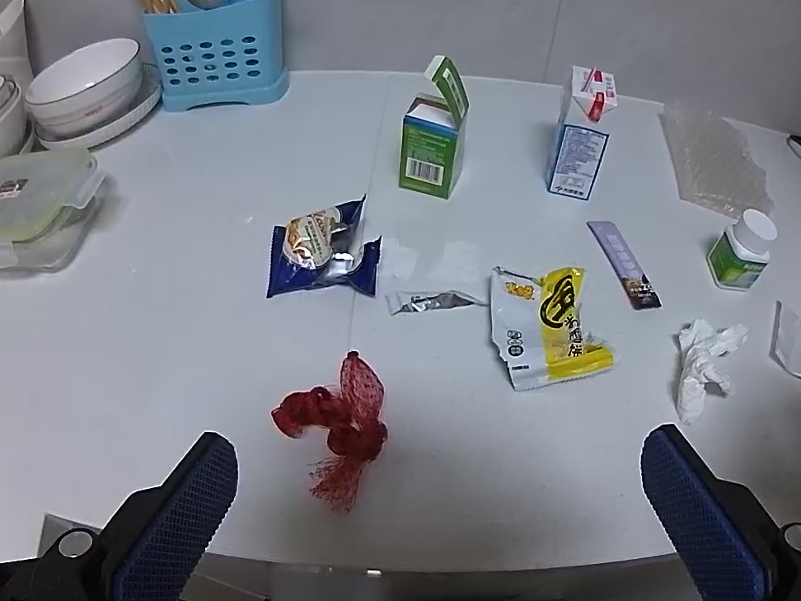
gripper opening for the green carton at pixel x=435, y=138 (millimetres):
52
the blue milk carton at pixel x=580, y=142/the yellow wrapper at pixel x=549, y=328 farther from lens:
blue milk carton
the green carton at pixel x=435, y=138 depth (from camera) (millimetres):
396
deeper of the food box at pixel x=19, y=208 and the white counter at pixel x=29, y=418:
food box
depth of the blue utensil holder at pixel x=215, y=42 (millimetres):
462
